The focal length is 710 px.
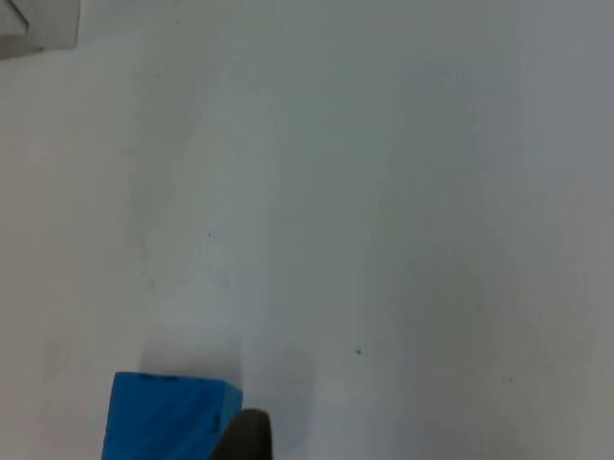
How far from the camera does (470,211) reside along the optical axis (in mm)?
372

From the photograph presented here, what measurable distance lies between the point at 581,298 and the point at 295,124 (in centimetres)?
17.4

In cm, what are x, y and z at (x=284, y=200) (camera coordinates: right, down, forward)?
(-1.2, -1.6, 38.2)

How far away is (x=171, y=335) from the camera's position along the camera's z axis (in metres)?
0.362

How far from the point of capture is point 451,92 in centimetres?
39.7

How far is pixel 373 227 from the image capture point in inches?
14.70

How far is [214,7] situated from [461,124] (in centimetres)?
16.0

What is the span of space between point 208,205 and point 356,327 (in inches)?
4.07

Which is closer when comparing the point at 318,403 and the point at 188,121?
the point at 318,403

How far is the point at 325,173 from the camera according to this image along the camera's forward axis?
0.386 m

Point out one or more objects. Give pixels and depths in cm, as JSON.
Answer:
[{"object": "block", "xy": [161, 431], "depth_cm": 29.8}, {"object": "cabinet", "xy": [11, 11], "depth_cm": 38.5}]

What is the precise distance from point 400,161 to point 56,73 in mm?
204

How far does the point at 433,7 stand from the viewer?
41.5 centimetres

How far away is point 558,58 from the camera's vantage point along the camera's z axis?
0.399m

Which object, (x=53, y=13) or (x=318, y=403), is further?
(x=53, y=13)

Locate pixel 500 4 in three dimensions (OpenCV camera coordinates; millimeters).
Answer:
(109, -127, 413)

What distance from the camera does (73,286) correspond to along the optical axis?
1.228 ft
